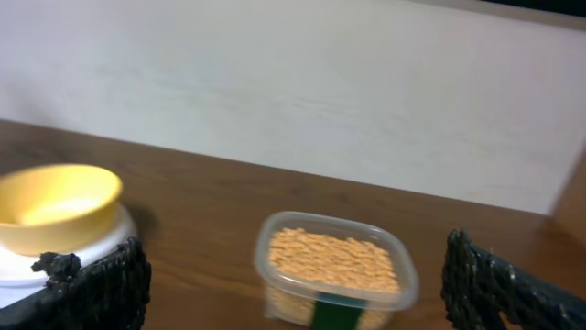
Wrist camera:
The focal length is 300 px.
Q1. To protect a centred gripper from the white scale at column 23, row 280, on which side should a bumper pad go, right or left?
A1. left

Q2. If the white scale at column 23, row 280 were slid straight up to the top edge of the photo, would it still be in the right half?
A2. no

